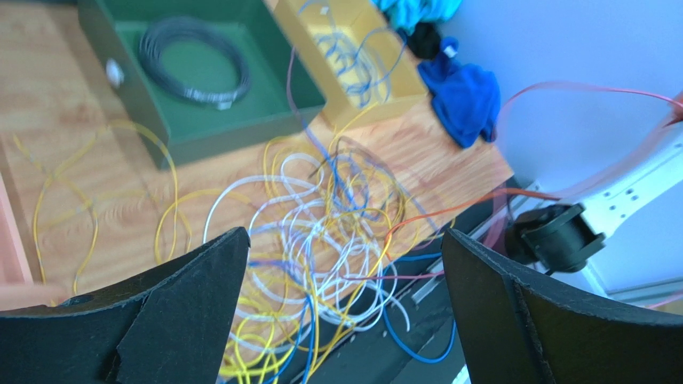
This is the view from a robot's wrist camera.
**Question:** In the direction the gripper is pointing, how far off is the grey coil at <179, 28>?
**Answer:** 327 millimeters along the approach axis.

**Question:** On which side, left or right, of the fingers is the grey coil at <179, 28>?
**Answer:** It's left for the grey coil at <179, 28>.

